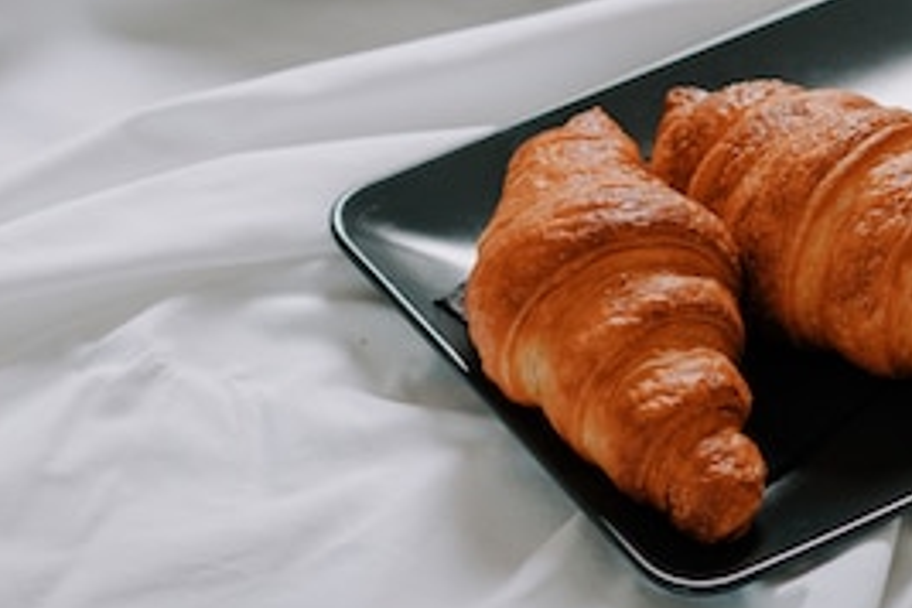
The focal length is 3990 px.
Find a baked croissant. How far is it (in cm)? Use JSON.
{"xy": [619, 322], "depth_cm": 112.5}
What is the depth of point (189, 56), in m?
1.342
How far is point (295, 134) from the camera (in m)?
1.297
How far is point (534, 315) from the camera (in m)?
1.144
